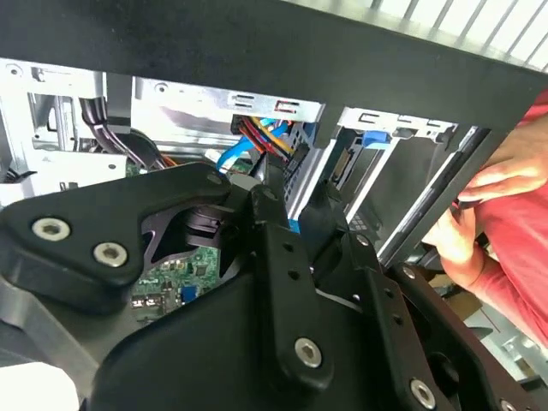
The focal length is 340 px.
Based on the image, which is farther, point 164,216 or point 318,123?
point 318,123

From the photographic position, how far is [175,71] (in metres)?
0.126

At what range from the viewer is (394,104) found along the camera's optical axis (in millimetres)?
167

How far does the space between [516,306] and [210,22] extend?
83.5cm

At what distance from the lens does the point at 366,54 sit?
0.475 feet

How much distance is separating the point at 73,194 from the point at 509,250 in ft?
2.638

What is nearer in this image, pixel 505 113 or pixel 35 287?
pixel 35 287

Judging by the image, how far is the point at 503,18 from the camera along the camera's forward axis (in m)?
0.358

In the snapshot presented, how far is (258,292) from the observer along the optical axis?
0.081 m

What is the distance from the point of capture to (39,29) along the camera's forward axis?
4.16 inches

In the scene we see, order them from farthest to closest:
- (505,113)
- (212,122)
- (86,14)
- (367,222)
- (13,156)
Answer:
(212,122) > (367,222) > (505,113) > (13,156) > (86,14)

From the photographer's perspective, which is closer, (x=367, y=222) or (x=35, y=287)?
(x=35, y=287)

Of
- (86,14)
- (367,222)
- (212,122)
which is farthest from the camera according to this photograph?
(212,122)

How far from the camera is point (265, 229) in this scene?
96 millimetres

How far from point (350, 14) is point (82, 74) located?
0.354 feet

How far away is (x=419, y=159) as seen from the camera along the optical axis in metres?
0.254

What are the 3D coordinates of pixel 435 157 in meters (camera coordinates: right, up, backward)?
(0.113, 0.032, -0.234)

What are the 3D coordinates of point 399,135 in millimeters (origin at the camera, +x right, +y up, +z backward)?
(78, 41, -208)

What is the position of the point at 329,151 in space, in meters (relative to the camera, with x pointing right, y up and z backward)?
(0.035, 0.032, -0.213)

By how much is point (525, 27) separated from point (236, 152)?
14.84 inches

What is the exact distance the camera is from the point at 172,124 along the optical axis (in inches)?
12.99

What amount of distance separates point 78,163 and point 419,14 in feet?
1.098

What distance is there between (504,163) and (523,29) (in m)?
0.163
